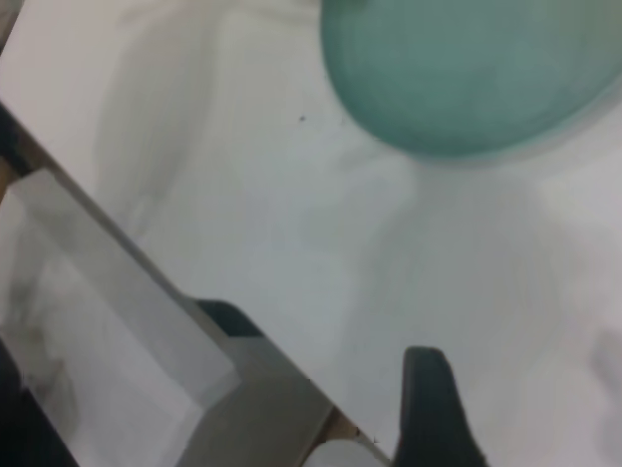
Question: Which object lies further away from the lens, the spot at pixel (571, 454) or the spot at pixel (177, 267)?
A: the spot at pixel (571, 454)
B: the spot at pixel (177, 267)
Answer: B

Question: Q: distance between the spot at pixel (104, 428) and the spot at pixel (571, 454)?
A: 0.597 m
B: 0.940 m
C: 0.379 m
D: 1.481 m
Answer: B

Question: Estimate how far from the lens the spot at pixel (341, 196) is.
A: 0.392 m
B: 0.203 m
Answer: A

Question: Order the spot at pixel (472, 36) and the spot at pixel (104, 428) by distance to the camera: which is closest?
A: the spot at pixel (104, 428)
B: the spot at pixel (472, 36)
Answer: B

